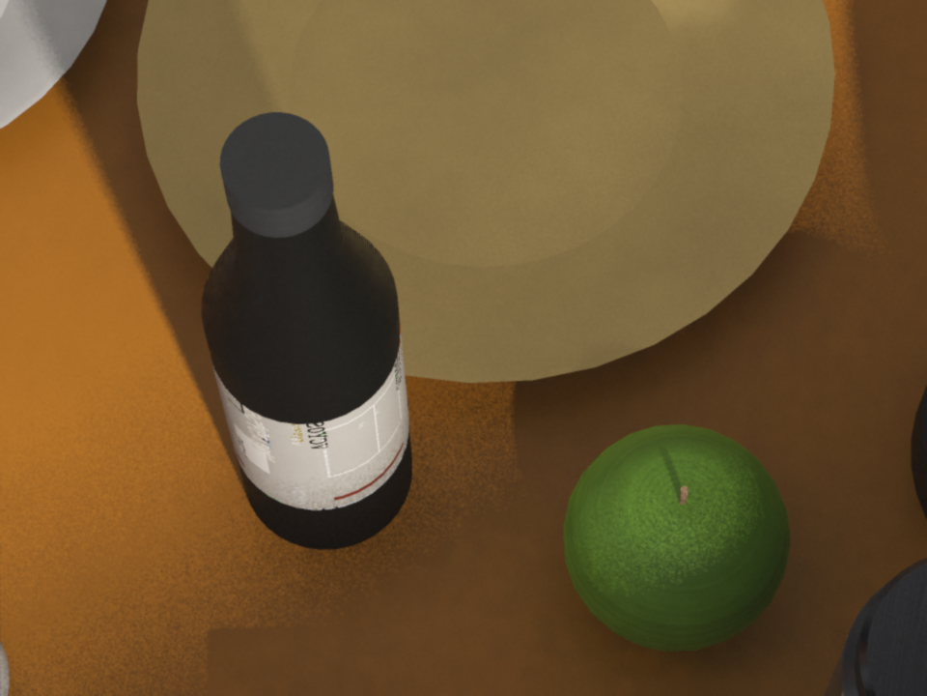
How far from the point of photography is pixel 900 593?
765 millimetres

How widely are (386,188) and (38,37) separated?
0.475 feet

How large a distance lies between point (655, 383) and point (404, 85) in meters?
0.151

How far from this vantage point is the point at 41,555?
91.1 cm

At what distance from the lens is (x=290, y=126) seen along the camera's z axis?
71.6cm

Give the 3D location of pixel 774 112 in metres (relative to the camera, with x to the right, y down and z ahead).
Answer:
(0.114, -0.086, 0.959)

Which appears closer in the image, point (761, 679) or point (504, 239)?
point (761, 679)

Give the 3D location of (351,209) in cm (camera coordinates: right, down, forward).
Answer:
(-4.1, -5.1, 96.0)

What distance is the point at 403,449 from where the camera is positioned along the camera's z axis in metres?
0.878

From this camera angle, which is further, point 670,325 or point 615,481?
point 670,325

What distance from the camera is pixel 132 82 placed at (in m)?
0.987

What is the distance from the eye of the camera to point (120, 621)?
901 mm

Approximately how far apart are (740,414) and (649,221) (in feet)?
0.261

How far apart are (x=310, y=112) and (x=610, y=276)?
132 mm

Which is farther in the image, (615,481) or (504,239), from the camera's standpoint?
(504,239)

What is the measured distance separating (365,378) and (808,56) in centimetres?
25.9

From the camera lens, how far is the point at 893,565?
0.905m

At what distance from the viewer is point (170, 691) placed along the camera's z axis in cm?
89.1

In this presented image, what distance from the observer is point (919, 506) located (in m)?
0.914

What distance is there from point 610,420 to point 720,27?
0.162 metres

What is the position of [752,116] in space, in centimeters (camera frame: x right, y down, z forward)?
(10.6, -8.5, 96.3)
